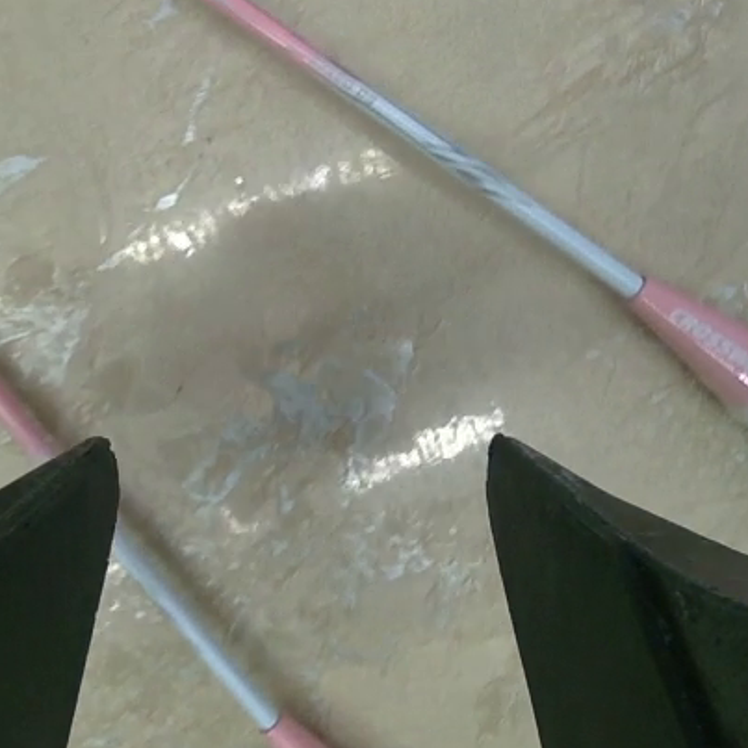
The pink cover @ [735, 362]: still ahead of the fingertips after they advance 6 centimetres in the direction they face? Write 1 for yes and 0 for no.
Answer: 0
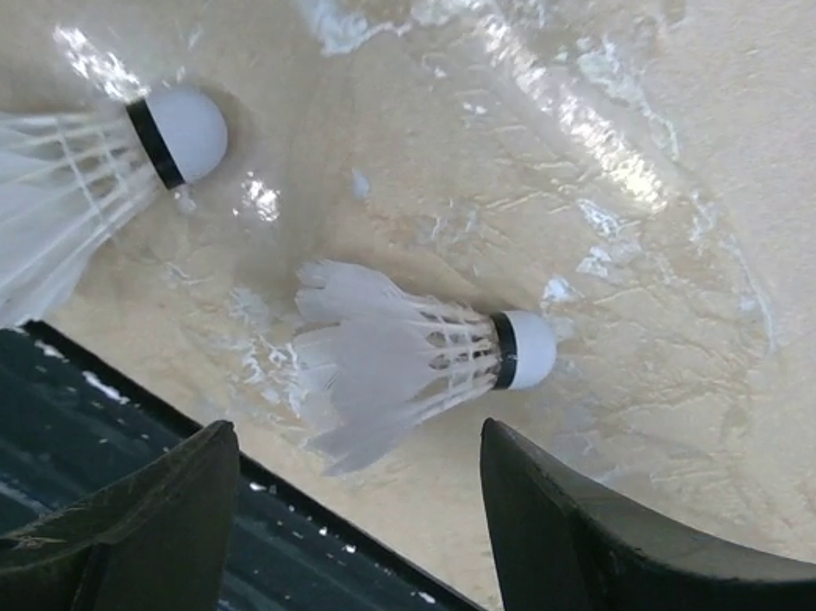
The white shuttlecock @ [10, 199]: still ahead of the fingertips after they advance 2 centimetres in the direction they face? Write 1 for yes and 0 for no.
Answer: 1
